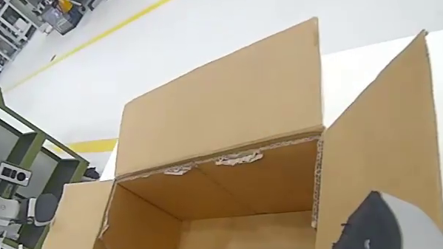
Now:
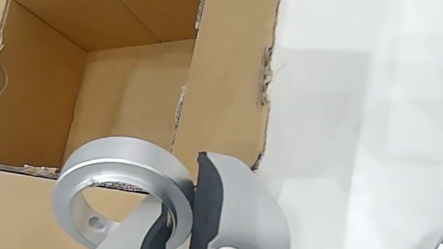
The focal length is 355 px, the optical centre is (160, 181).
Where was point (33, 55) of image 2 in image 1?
[133, 232]
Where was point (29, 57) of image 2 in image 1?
[130, 234]
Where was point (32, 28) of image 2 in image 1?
[133, 208]
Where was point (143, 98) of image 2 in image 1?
out of view
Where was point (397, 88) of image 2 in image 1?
out of view
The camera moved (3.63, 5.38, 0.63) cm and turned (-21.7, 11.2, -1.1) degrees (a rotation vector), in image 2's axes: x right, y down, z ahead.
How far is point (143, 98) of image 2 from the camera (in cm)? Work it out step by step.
In image 1: out of view, so can't triangulate
Depth by eye: about 50.0 cm
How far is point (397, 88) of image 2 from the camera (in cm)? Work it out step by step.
In image 1: out of view, so can't triangulate
Depth by eye: about 34.3 cm
